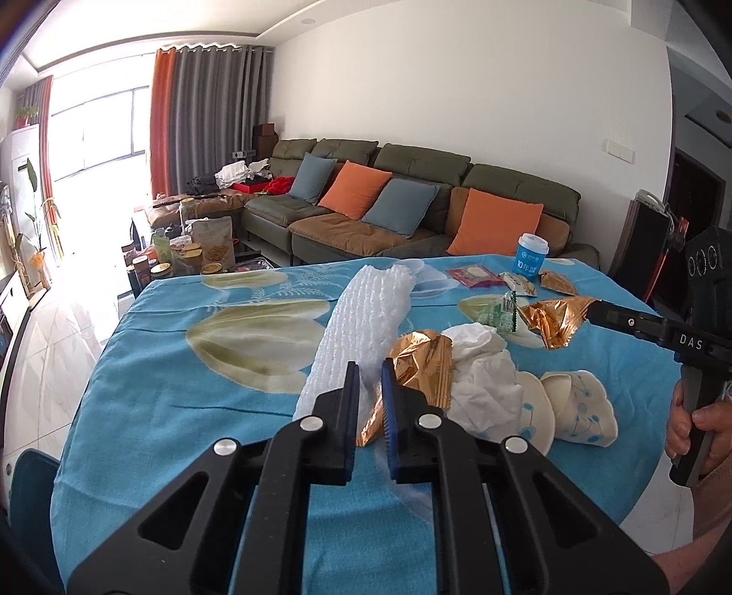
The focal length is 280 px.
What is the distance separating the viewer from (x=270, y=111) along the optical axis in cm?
297.1

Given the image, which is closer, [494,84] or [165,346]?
[165,346]

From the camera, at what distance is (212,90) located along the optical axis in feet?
7.643

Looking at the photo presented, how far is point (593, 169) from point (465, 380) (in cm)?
174.8

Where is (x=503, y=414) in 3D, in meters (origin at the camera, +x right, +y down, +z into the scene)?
(0.086, 0.076, 0.153)

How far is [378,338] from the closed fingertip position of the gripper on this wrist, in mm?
15

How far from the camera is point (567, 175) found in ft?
4.092

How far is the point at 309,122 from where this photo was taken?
8.424 feet

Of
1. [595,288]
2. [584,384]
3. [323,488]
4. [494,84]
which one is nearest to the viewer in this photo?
[323,488]

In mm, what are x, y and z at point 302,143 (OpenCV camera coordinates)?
(-639, -1471, 2407)

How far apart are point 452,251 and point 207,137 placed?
318.4cm

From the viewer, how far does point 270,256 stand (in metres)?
2.000

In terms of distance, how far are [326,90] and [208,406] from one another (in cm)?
299.5

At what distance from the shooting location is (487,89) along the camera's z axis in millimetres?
1348

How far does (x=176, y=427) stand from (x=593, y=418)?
34.0 centimetres

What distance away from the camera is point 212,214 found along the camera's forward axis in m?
1.923

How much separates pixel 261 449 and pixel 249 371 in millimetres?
173

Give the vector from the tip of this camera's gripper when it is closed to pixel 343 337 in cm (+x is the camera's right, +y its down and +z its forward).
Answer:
(-1.3, -1.3, 1.5)

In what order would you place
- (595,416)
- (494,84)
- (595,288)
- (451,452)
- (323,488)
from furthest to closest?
1. (494,84)
2. (595,288)
3. (595,416)
4. (323,488)
5. (451,452)

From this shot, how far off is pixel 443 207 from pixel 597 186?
0.991 m

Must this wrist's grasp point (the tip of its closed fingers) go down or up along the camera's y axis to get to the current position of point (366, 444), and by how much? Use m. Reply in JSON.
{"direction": "down", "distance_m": 0.071}

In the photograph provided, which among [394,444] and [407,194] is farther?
[407,194]

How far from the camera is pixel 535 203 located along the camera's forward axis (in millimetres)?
1272

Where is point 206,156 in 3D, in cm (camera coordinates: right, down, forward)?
(-199.1, -169.9, 274.4)

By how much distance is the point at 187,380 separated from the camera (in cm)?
20.2

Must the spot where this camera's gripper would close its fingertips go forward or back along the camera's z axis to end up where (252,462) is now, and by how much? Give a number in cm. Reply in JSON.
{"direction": "back", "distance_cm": 6.5}

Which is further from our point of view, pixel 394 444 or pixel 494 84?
pixel 494 84
